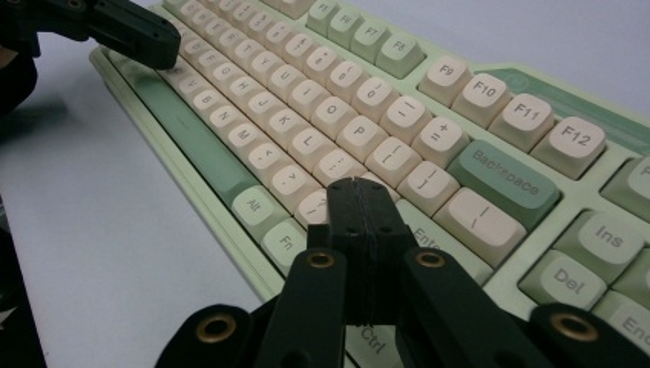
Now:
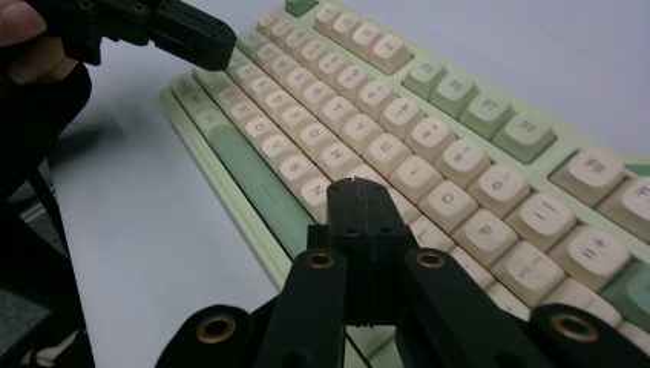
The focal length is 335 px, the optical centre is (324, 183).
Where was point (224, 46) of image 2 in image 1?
moved
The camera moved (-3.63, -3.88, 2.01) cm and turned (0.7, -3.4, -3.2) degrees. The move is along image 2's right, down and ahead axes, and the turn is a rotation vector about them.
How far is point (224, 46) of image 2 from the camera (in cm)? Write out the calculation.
Same point in image 1: it moved, so can't triangulate
Depth by eye ≈ 17.9 cm
